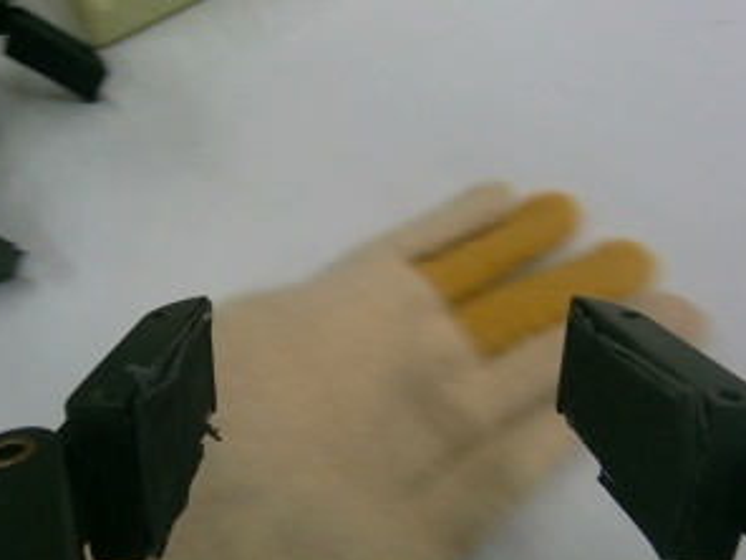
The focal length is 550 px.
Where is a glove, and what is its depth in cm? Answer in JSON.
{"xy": [396, 432], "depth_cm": 15.7}
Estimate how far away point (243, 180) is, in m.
0.214
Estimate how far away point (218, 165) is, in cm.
21.9
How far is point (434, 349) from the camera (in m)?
0.165
